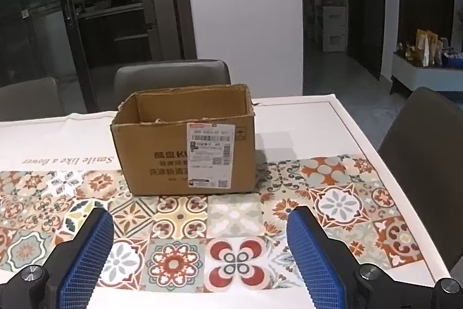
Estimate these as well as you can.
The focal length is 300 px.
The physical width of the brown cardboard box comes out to 23 cm.
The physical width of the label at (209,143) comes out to 7 cm.
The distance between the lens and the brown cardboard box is 48 cm.
